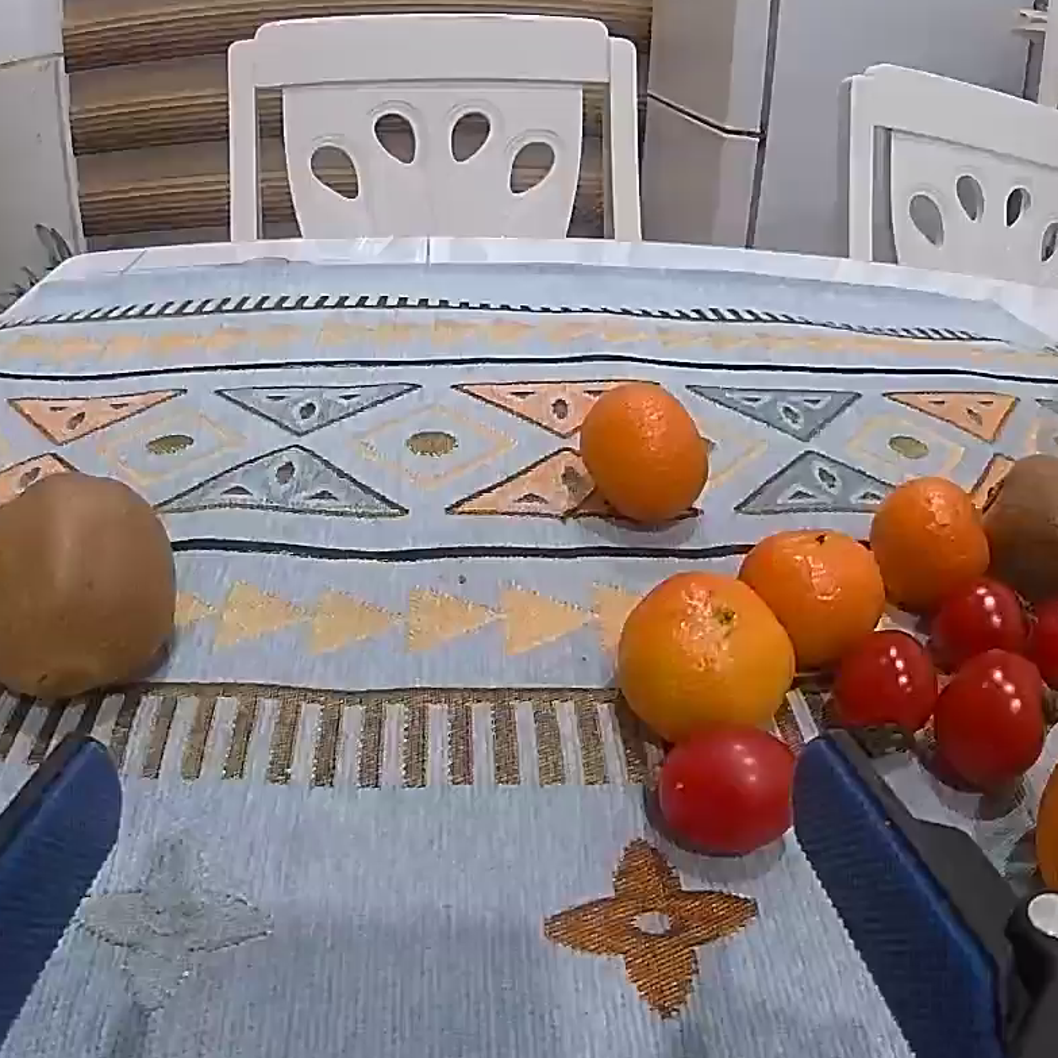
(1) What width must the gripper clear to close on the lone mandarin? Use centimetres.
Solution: That'd be about 3.8 cm.
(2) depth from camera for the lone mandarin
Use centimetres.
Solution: Somewhere near 25.4 cm.
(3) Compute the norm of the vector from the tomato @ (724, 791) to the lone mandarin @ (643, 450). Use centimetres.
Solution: It's about 12.2 cm.
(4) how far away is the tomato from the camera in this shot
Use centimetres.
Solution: 15.8 cm from the camera.
